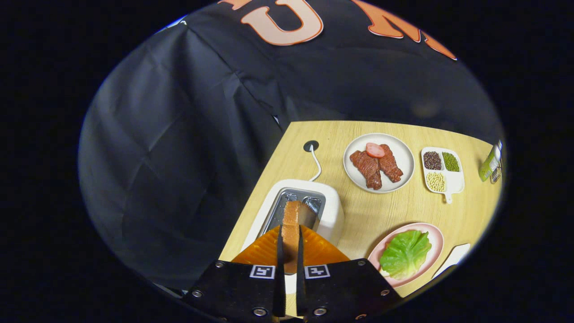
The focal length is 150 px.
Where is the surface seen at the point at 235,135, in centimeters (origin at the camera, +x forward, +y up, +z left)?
(79.5, 21.4, 32.5)

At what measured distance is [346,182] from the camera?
372mm

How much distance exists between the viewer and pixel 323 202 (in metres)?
0.194

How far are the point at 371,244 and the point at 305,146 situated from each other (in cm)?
40.7

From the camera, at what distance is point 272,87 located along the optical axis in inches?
27.48

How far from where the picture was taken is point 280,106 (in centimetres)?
79.4

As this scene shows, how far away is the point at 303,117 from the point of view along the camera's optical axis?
0.815 m

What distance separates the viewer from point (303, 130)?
1.907ft

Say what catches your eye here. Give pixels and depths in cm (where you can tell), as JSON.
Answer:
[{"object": "dark round grommet", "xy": [308, 145], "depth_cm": 51.1}, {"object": "light wooden table", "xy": [386, 210], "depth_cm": 28.1}, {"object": "pale pink round plate", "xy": [434, 237]}, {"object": "golden-brown toasted bread slice", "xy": [290, 229], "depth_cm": 12.8}, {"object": "green packet", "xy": [490, 162]}, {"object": "white rounded plastic toaster", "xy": [329, 210], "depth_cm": 18.2}]

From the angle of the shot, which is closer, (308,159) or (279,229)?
(279,229)

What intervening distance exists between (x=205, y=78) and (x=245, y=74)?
0.772 feet

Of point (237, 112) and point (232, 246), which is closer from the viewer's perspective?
point (232, 246)

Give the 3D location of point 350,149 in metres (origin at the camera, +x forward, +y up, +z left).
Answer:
(0.405, 0.061, -0.173)

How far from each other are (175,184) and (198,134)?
12.67 inches

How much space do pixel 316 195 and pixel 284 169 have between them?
0.958 feet

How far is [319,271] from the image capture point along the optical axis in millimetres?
62

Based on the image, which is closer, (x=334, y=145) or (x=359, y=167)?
(x=359, y=167)

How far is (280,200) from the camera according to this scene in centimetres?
22.4
